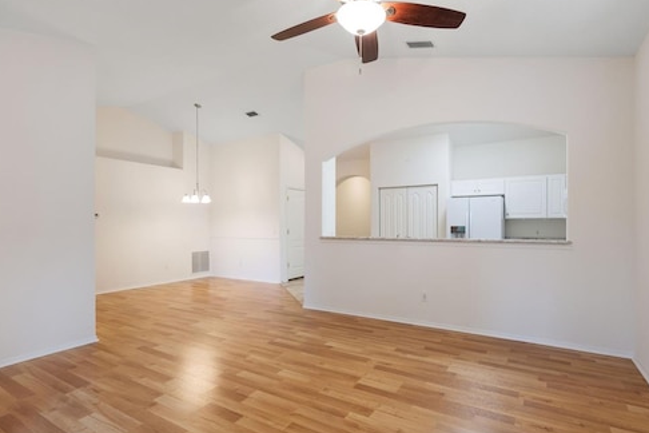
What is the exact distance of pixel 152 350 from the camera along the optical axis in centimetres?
335

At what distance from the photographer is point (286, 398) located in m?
2.40

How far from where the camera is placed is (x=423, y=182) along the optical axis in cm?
603

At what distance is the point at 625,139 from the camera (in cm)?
314

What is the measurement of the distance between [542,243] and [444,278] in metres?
1.09

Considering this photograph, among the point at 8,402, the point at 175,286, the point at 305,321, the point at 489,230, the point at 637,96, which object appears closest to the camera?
the point at 8,402

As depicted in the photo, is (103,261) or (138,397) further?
(103,261)

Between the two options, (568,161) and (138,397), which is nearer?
(138,397)

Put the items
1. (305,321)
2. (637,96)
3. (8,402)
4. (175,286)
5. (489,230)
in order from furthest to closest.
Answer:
1. (175,286)
2. (489,230)
3. (305,321)
4. (637,96)
5. (8,402)

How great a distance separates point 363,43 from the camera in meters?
2.57

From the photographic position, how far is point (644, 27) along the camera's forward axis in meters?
2.63

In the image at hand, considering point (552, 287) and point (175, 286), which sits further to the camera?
point (175, 286)

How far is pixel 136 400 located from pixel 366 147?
19.3 feet

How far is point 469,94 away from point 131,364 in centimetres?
438

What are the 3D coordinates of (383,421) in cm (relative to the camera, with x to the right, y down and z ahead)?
(38, 130, 211)

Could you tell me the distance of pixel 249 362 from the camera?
303 centimetres

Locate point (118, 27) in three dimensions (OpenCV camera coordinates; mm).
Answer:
(-2032, -1863, 3420)

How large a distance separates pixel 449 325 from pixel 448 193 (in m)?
2.72

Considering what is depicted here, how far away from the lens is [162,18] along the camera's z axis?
3339 mm

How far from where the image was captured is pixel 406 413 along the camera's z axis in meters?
2.19

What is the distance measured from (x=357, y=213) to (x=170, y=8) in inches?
235

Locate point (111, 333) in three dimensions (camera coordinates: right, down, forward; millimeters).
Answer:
(-2423, 1339, 3889)

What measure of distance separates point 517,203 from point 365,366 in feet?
13.9
